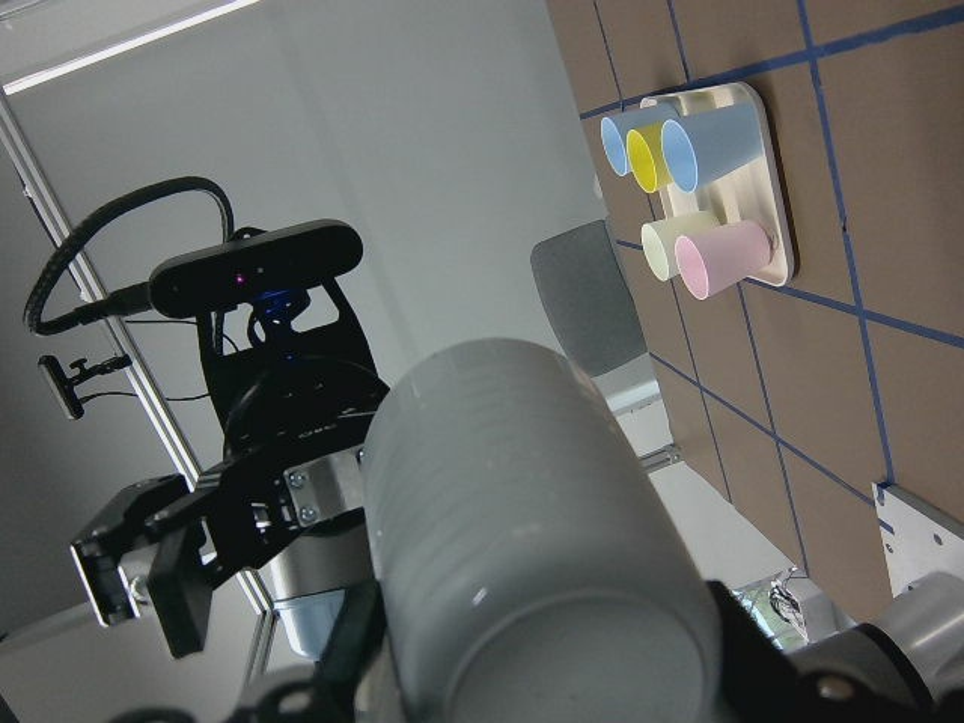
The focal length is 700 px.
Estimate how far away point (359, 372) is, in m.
0.281
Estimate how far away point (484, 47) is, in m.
2.084
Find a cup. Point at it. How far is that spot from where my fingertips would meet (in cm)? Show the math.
Where the fingertips would meet: at (537, 618), depth ≈ 16.0 cm
Cup: at (717, 256), depth ≈ 75.7 cm
Ahead = object depth − fingertip depth = 75.7 − 16.0 = 59.7 cm
Right of the fingertips ≈ 23.6 cm
Down from the fingertips ≈ -16.9 cm
Total distance = √(ahead² + right² + down²) = √(59.7² + 23.6² + (-16.9)²) = 66.4 cm
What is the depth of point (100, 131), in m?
2.068
